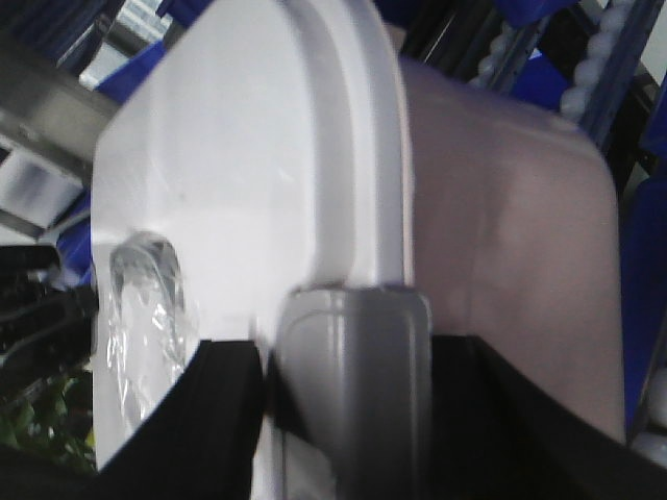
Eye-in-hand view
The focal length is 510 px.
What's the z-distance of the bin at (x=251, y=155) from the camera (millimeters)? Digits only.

120

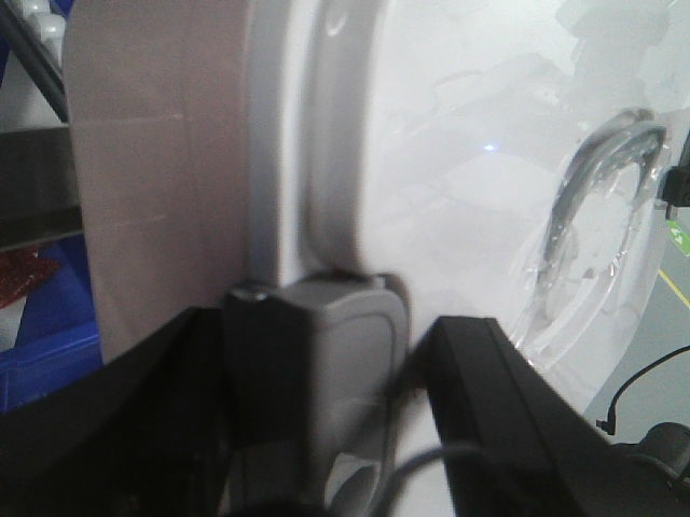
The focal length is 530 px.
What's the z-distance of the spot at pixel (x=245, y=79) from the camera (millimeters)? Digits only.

84

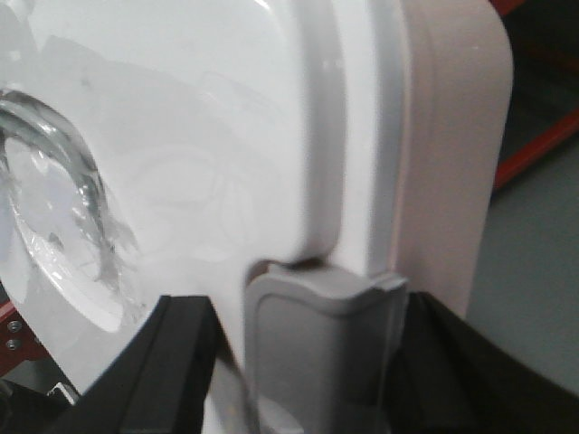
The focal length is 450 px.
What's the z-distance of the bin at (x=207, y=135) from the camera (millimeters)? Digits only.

96

